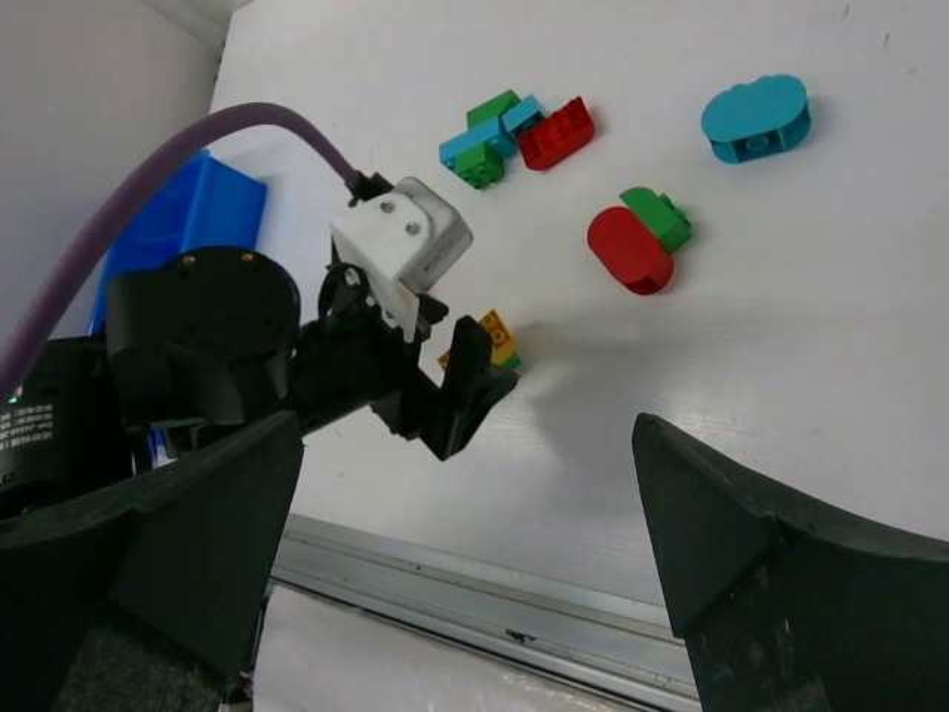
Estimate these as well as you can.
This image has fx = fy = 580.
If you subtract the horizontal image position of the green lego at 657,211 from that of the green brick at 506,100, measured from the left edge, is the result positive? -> No.
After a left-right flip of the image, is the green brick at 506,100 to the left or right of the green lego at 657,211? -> Right.
